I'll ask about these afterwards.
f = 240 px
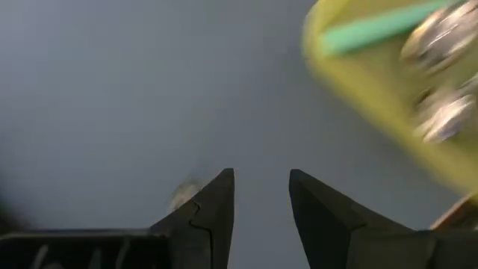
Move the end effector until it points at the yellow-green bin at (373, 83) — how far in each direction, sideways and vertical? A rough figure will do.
right 10 cm, up 3 cm
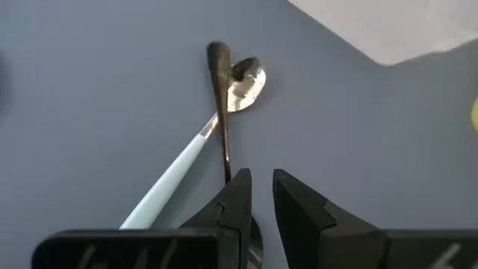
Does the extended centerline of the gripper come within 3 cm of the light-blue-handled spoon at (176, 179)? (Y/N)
N
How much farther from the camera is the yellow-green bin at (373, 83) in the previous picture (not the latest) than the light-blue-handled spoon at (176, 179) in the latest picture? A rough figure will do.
3 cm
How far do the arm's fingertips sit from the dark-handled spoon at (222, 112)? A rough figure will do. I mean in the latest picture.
about 8 cm
